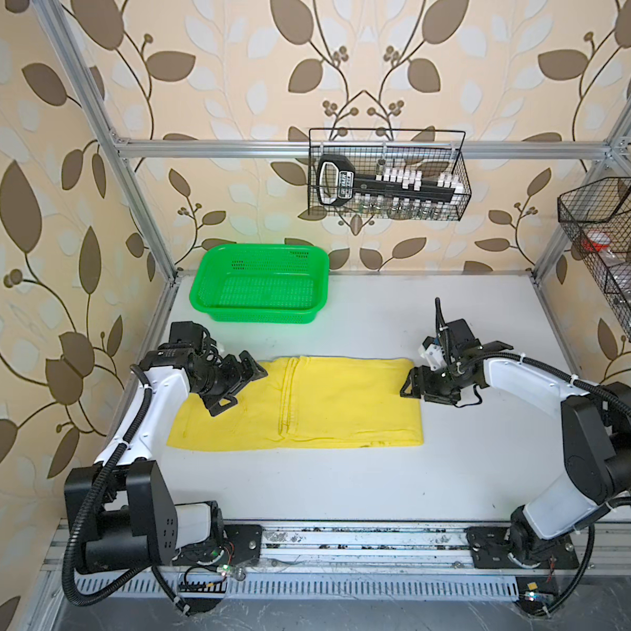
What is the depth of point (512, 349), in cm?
67.4
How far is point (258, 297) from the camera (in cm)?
116.7
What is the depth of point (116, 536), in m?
0.423
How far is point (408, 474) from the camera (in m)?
0.883
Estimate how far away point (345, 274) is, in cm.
126.5
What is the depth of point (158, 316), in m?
1.190
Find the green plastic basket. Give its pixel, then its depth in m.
(235, 282), 1.205 m
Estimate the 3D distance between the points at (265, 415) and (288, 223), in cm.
54.2
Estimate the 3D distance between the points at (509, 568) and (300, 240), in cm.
93.6
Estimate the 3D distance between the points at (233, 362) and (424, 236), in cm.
70.2
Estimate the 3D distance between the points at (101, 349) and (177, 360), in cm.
45.3
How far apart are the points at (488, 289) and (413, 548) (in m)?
0.784
